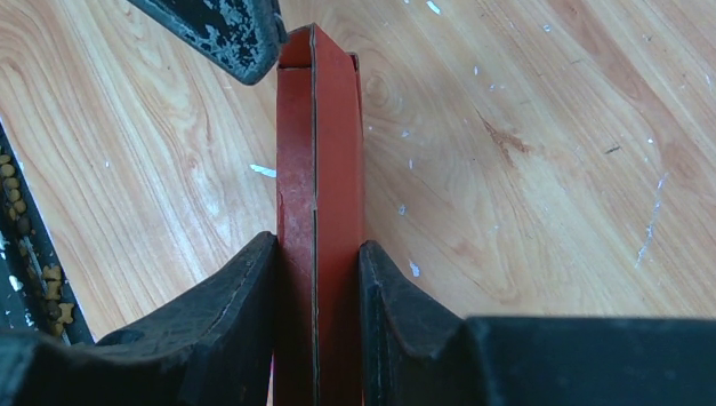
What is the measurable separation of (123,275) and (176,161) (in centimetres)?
5.6

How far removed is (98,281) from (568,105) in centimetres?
22.7

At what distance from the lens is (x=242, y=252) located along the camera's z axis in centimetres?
12.6

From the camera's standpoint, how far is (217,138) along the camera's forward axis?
0.226 meters

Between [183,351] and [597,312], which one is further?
[597,312]

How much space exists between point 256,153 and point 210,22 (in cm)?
13.7

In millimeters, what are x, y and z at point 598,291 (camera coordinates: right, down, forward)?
(101, 37, 210)

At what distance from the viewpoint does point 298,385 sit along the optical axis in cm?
11.8

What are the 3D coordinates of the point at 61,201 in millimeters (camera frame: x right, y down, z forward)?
(-139, -1, 223)

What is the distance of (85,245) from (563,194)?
0.216m

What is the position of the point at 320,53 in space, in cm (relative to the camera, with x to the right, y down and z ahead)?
(-1.0, -4.1, 13.3)

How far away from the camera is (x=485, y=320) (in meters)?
0.036

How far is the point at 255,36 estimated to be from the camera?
8.9cm

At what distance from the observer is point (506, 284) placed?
0.211 meters

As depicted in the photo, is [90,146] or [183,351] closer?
[183,351]

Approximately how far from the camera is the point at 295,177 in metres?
0.131

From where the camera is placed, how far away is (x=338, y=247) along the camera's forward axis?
13.0cm

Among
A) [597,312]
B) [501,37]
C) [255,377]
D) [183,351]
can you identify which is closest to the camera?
[183,351]

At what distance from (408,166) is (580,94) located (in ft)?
0.282

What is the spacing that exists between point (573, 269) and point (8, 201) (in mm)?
262

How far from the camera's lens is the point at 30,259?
0.733 ft

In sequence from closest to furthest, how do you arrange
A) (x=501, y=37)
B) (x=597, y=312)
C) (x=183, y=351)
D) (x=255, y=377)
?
(x=183, y=351) < (x=255, y=377) < (x=597, y=312) < (x=501, y=37)
